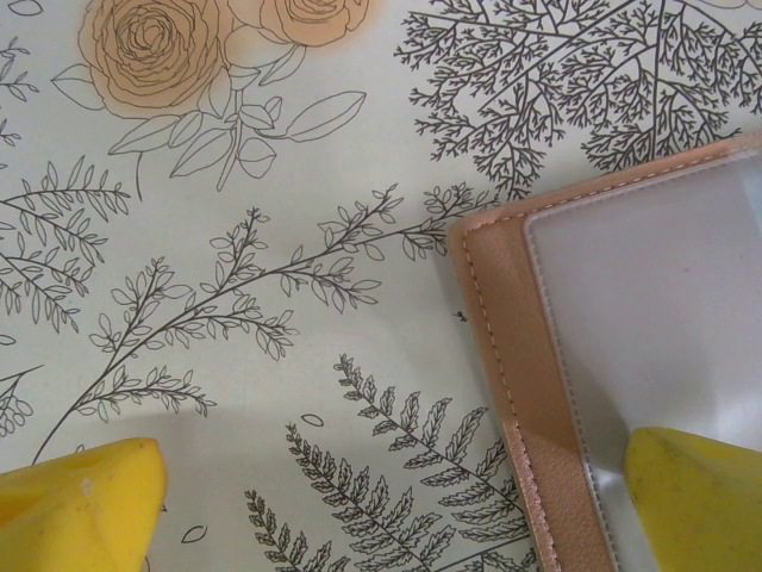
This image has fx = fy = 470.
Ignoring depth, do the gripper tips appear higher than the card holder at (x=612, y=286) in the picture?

No

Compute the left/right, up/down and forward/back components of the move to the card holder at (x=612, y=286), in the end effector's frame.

4.6 cm to the right / 3.0 cm up / 1.8 cm forward

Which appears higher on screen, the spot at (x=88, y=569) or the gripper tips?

The gripper tips

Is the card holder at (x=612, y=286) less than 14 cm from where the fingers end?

Yes

